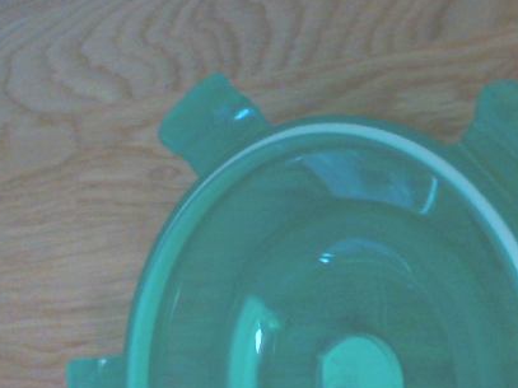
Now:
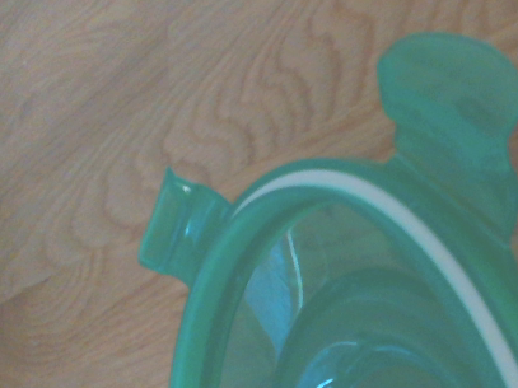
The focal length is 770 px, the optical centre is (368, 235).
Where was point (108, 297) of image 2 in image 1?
[6, 170]
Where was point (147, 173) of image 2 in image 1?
[60, 68]
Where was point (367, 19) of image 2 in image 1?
[297, 5]
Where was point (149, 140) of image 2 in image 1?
[65, 38]
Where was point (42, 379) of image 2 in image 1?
out of view
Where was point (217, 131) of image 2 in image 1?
[142, 52]
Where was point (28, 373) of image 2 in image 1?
out of view
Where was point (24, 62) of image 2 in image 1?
out of view
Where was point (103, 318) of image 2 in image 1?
out of view
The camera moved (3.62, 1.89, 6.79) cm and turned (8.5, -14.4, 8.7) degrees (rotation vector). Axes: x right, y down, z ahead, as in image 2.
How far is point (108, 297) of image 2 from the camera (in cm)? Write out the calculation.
Same point in image 1: (6, 170)
Lens distortion: small
With the camera's turn undone = (6, 170) rotated by (-8.5, 14.4, -8.7) degrees = (224, 323)
Parallax in x = 224 - 108 = 116 px
Pixels from centre = 224 - 368 = -144 px
Depth = (focal length * move right - pixels from centre * move ahead) / parallax = (770 * 3.62 - (-144) * 6.79) / 116 = (2787.4 - (-977.76)) / 116 = 3765.16 / 116 = 32.5 cm
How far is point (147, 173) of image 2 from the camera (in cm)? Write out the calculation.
Same point in image 1: (60, 68)
Lens distortion: small
With the camera's turn undone = (60, 68) rotated by (-8.5, 14.4, -8.7) degrees = (260, 222)
Parallax in x = 260 - 147 = 113 px
Pixels from centre = 260 - 368 = -108 px
Depth = (focal length * move right - pixels from centre * move ahead) / parallax = (770 * 3.62 - (-108) * 6.79) / 113 = (2787.4 - (-733.32)) / 113 = 3520.72 / 113 = 31.2 cm
